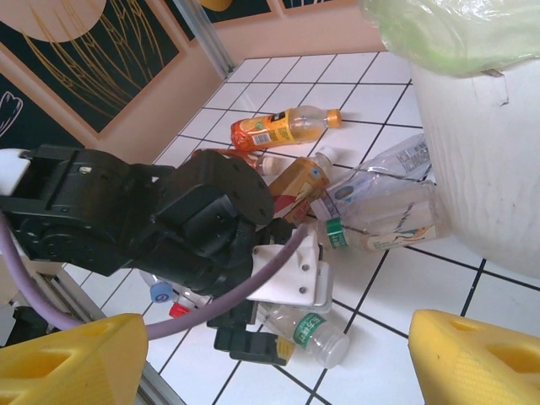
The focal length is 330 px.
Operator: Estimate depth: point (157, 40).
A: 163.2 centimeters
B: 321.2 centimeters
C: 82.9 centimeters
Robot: C: 82.9 centimeters
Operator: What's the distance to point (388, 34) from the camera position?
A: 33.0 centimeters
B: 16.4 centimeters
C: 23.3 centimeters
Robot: C: 23.3 centimeters
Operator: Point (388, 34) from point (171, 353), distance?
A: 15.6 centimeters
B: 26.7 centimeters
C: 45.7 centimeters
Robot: C: 45.7 centimeters
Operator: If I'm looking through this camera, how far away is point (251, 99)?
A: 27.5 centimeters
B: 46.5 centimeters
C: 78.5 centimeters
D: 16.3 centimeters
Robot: C: 78.5 centimeters
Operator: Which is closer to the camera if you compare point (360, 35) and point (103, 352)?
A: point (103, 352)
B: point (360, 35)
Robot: A: point (103, 352)
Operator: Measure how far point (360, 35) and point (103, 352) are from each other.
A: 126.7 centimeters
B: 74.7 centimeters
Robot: B: 74.7 centimeters
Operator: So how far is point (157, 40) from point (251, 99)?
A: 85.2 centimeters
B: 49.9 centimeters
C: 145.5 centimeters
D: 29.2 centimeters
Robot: D: 29.2 centimeters
